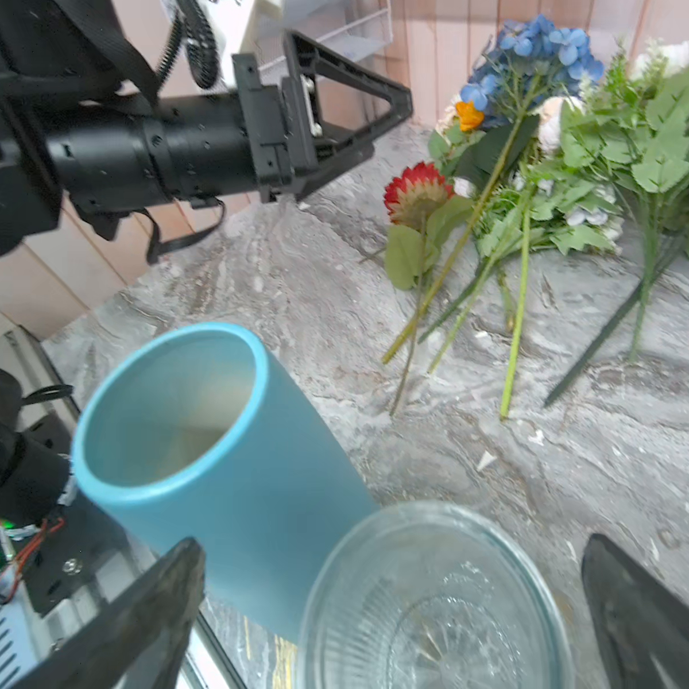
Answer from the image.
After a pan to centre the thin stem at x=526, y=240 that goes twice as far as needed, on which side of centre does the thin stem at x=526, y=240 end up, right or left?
left
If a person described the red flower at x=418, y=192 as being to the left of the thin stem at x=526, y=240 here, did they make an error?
no
